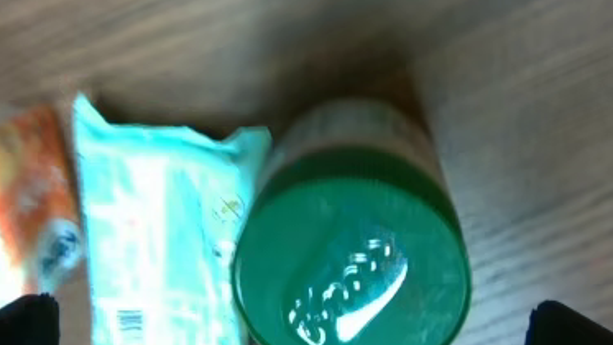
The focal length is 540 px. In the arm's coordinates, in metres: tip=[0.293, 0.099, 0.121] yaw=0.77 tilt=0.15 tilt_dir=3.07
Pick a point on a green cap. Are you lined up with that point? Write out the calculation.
Green cap: at (350, 266)
Spot straight below the gripper: (313, 210)
Offset right in the image ≈ 0.009 m
Offset up in the image ≈ -0.015 m
Image right, in the arm's axes = (cos(yaw), sin(yaw)) = (cos(0.77), sin(0.77)) = (0.718, 0.696)
Image up, in the arm's axes = (-sin(yaw), cos(yaw)) = (-0.696, 0.718)
Move = offset right · image right + offset up · image up = 0.009 · (0.718, 0.696) + (-0.015) · (-0.696, 0.718) = (0.017, -0.005) m
Target = tip + move = (0.293, 0.099) + (0.017, -0.005) = (0.310, 0.094) m
Distance to move = √(0.017² + (-0.005)²) = 0.018 m
Lined up (within 0.02 m)? 0.018 < 0.02, so yes
